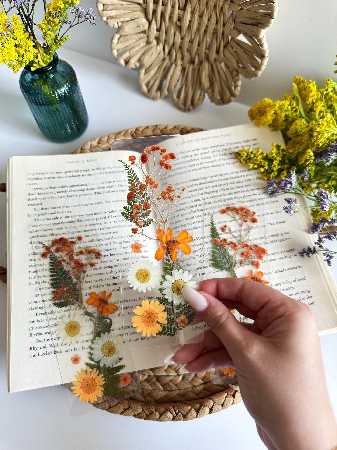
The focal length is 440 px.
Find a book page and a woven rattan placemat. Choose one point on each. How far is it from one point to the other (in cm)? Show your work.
Book page: at (25, 281), depth ≈ 39.5 cm
Woven rattan placemat: at (165, 379), depth ≈ 38.6 cm
Gap in the image plane ≈ 15.1 cm
Depth gap = 39.5 - 38.6 = 0.9 cm
Straight-line distance = √(gap in the image plane² + depth gap²) = √(15.1² + 0.9²) = 15.1 cm
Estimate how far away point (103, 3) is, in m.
0.415
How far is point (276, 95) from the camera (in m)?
0.473
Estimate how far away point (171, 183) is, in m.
0.412
